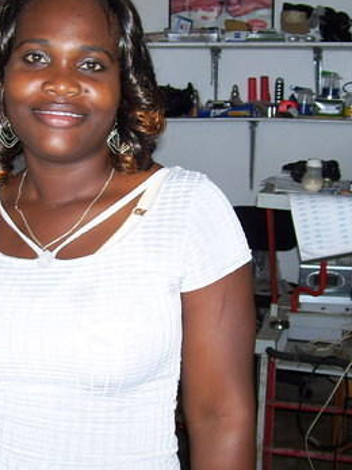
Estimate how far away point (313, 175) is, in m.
3.04
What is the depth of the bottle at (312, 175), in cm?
308.0
